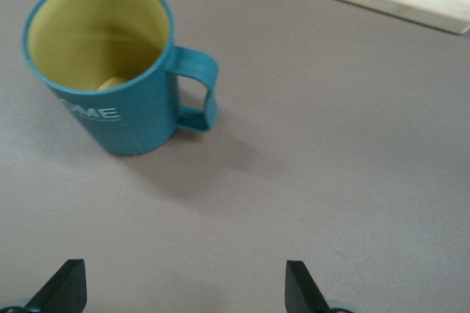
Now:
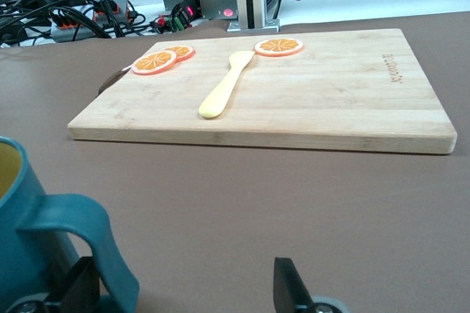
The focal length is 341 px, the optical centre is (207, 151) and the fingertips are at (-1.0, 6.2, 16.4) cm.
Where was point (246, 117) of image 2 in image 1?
out of view
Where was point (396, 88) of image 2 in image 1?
out of view
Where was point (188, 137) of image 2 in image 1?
out of view
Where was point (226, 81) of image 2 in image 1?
out of view
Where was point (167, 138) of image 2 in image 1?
out of view
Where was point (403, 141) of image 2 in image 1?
[431, 16]
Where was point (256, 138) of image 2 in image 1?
out of view
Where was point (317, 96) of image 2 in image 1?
out of view
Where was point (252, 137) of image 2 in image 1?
out of view
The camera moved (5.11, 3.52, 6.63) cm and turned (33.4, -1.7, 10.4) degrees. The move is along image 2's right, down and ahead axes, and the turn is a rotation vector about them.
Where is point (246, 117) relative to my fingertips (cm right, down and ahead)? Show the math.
In image 1: out of view, so can't triangulate
Depth ≈ 29.4 cm
Right of the camera = (x - centre x) × depth / focal length = (246 - 207) × 29.4 / 341 = 3.4 cm
Down from the camera = (y - centre y) × depth / focal length = (117 - 151) × 29.4 / 341 = -2.9 cm
From the fingertips = (right, down, depth) - fingertips = (3.4, -2.9, 29.4) - (-1.0, 6.2, 16.4) = (4.4, -9.1, 13.0) cm
Between the fingers? no
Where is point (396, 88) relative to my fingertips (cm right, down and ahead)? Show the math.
In image 1: out of view, so can't triangulate
Depth ≈ 29.8 cm
Right of the camera ≈ 16.8 cm
Down from the camera ≈ -5.6 cm
From the fingertips = (right, down, depth) - fingertips = (16.8, -5.6, 29.8) - (-1.0, 6.2, 16.4) = (17.8, -11.8, 13.4) cm
Between the fingers? no
